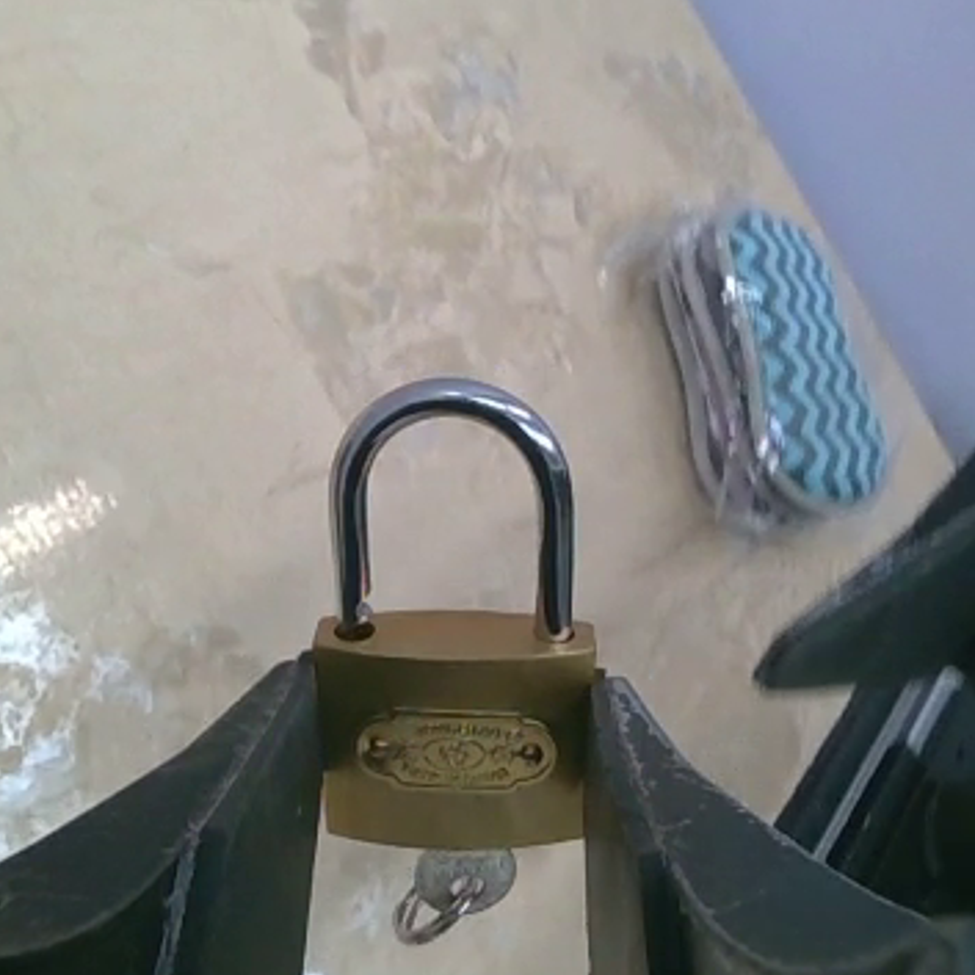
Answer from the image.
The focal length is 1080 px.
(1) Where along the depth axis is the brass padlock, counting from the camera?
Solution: 140 mm
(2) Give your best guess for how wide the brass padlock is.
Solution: 30 mm
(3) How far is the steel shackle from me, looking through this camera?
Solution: 130 mm
